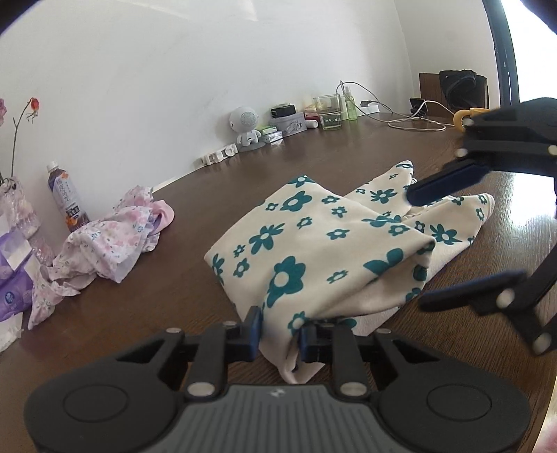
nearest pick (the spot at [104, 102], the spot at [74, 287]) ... the spot at [74, 287]
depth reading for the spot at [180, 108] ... 23.6 inches
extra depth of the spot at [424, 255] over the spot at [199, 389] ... 3.0 inches
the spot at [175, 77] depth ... 21.7 inches
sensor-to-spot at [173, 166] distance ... 25.8 inches
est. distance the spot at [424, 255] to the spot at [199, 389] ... 5.3 inches
